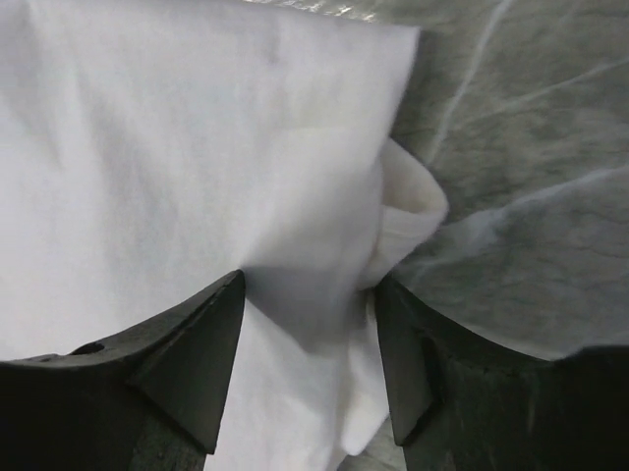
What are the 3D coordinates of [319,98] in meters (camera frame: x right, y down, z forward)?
(-0.001, -0.038, 0.108)

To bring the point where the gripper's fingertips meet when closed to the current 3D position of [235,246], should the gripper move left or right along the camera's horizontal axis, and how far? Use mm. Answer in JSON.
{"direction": "left", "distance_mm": 26}

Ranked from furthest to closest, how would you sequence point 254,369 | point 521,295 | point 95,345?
1. point 254,369
2. point 521,295
3. point 95,345

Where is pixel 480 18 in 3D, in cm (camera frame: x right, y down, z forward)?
(4.4, -6.0, 10.6)

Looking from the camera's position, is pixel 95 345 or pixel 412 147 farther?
pixel 412 147

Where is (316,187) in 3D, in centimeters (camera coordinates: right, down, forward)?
(-0.2, -1.4, 11.7)

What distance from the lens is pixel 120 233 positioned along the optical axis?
14.7 centimetres

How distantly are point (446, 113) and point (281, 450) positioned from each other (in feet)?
0.50

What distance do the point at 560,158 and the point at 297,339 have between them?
0.346ft

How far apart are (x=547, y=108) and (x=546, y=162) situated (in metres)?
0.02

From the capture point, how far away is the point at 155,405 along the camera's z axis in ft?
0.24

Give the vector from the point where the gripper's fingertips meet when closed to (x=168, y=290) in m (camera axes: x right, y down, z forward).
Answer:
(-0.056, 0.004, 0.004)

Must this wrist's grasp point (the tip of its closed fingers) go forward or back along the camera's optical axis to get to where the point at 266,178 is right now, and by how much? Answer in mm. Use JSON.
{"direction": "back", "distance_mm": 25}

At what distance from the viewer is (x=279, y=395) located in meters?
0.16

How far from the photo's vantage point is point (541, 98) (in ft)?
0.36

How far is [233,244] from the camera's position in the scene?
0.452 ft

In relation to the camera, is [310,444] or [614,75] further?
[310,444]

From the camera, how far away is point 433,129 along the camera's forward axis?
0.12 m

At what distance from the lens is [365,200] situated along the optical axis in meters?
0.12

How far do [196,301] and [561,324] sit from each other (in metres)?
0.12

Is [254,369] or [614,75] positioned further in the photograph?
[254,369]

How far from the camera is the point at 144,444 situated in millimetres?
70

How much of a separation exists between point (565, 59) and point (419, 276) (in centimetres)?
8.1

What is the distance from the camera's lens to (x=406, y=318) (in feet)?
0.32

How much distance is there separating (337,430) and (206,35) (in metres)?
0.15

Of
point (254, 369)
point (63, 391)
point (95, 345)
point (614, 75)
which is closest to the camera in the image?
point (63, 391)

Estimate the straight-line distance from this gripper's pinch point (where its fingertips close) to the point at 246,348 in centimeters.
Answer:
3.8
